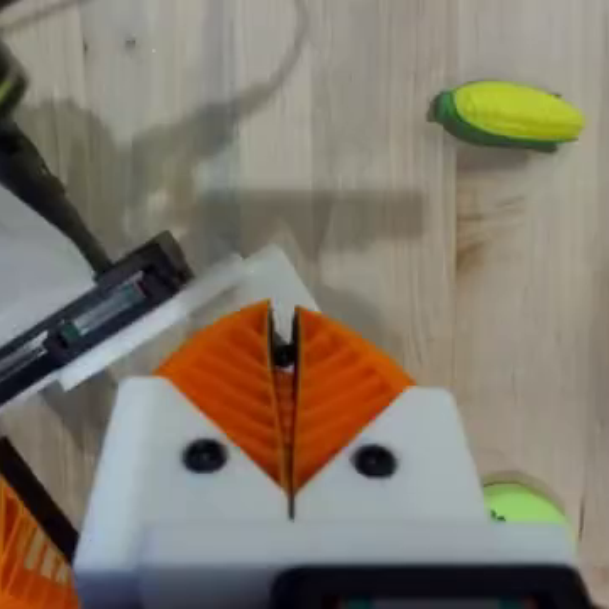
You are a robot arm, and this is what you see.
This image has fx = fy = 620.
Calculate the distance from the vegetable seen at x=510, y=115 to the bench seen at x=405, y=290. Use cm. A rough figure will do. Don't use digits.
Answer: Twelve centimetres
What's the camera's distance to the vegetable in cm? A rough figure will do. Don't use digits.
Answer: Thirty-six centimetres
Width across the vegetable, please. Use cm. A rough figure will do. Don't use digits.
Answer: Four centimetres
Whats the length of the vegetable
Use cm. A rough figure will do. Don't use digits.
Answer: Nine centimetres
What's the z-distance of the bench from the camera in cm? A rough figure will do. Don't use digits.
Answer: Forty centimetres
